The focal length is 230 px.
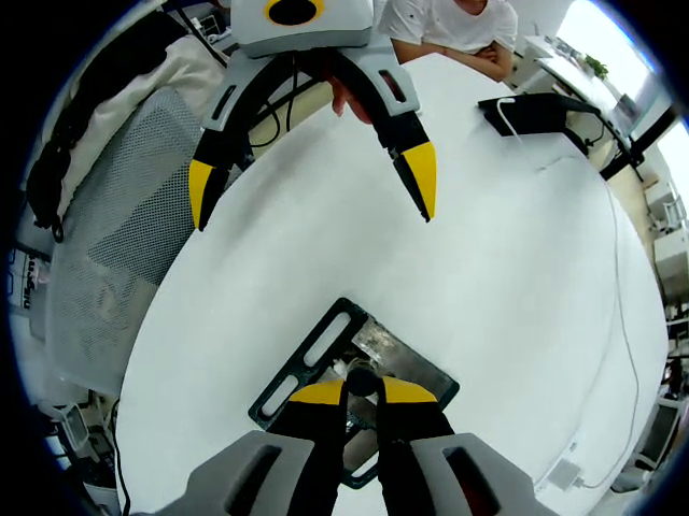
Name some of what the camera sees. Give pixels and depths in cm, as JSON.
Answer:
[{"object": "stopper", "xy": [361, 381], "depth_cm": 11.9}]

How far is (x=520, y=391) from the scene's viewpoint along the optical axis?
0.170m

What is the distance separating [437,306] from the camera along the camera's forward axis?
0.192 m

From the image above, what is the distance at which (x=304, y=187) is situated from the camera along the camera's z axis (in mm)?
220

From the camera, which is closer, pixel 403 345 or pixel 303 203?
pixel 403 345

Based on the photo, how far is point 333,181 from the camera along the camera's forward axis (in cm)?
22.1

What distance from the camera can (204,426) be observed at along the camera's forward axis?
0.550 feet

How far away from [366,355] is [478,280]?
0.427 feet

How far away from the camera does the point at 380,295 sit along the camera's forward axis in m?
0.195

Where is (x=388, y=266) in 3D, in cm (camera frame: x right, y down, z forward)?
(2.8, -0.5, 20.1)

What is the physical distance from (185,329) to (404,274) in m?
0.236

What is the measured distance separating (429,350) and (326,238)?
0.137 meters

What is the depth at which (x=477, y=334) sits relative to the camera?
185 mm

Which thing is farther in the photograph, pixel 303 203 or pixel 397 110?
pixel 303 203

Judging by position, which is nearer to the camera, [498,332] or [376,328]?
[376,328]

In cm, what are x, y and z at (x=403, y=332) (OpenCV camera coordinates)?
(4.0, 5.2, 18.8)

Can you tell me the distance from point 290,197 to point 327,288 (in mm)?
103

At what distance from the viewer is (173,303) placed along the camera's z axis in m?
0.198
